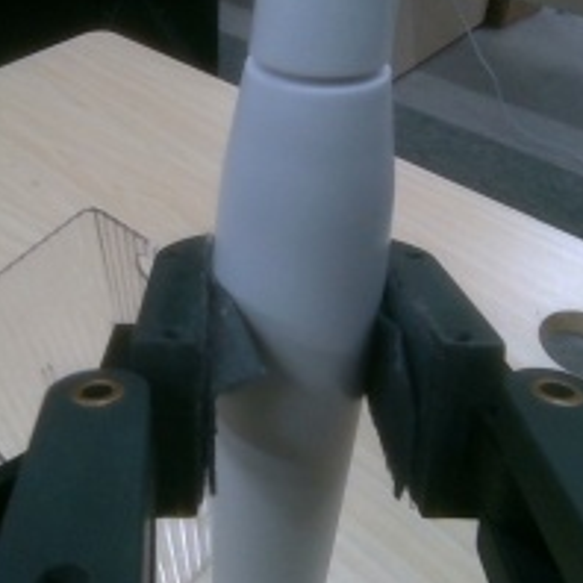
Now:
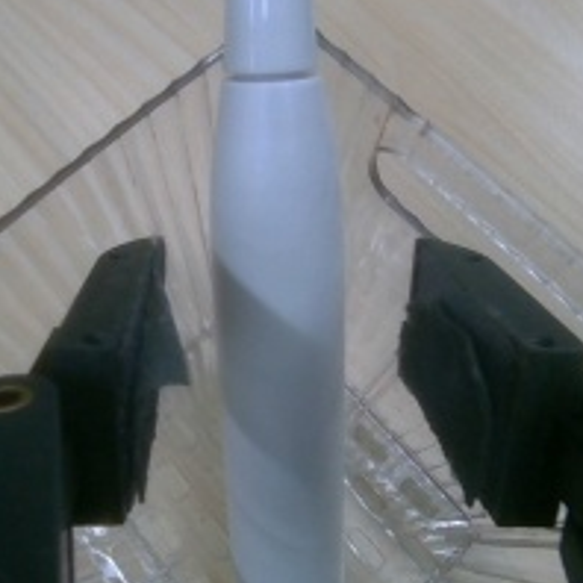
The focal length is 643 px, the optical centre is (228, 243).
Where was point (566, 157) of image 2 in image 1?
hidden
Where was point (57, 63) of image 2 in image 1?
[4, 274]
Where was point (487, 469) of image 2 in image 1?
on the gripper
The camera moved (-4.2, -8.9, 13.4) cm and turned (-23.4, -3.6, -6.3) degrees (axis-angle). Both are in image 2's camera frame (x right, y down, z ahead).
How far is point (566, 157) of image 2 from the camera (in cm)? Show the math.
Same point in image 1: hidden, so can't triangulate
Depth ≈ 23.6 cm
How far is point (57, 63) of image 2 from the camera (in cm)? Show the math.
Same point in image 1: (4, 274)
Lens distortion: small
Without the rotation = (4, 274) rotated by (23.4, 3.6, 6.3) degrees = (47, -22)
Parallax in y = -22 − 63 = -85 px
Pixels from centre = -22 − 243 = -265 px
Depth = (focal length × move down − pixels from centre × move ahead) / parallax = (643 × (-8.9) − (-265) × 13.4) / (-85) = (-5722.7 − (-3551)) / (-85) = -2171.7 / (-85) = 25.5 cm
